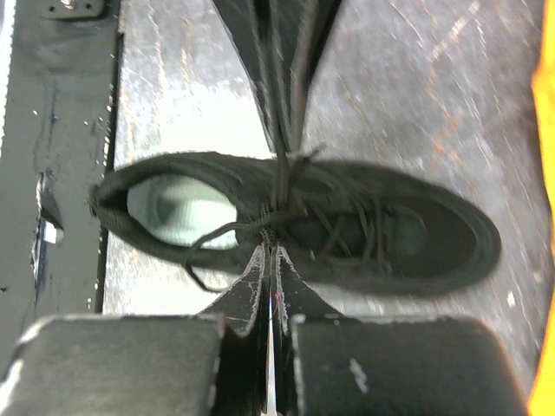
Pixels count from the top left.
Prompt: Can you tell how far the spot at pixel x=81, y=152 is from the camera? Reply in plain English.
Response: I'd estimate 33.0 centimeters.

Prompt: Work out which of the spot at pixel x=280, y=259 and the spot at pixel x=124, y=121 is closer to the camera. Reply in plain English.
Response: The spot at pixel x=280, y=259, by the look of it.

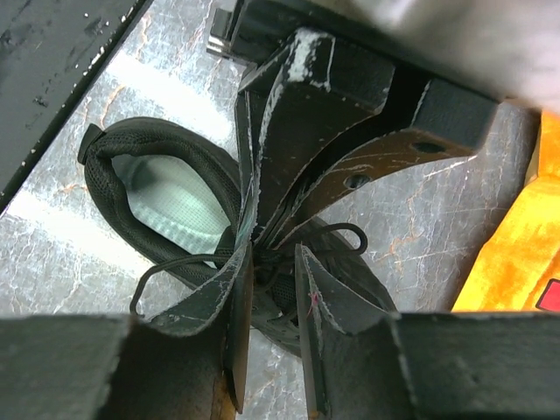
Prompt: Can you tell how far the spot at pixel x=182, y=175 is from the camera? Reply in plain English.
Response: I'd estimate 23.4 centimeters.

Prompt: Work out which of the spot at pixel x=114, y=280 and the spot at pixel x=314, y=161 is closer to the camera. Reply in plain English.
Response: The spot at pixel x=314, y=161, by the look of it.

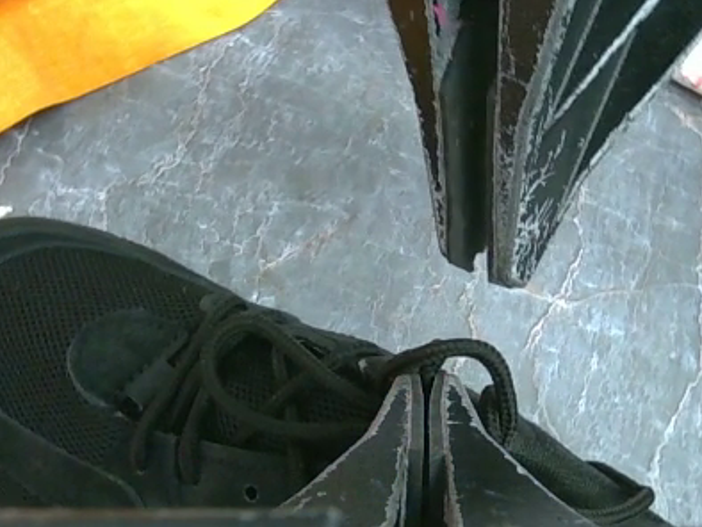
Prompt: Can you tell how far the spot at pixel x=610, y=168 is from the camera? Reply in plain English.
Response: I'd estimate 36.0 centimeters.

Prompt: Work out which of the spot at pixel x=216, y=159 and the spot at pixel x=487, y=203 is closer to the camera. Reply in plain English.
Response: The spot at pixel x=487, y=203, by the look of it.

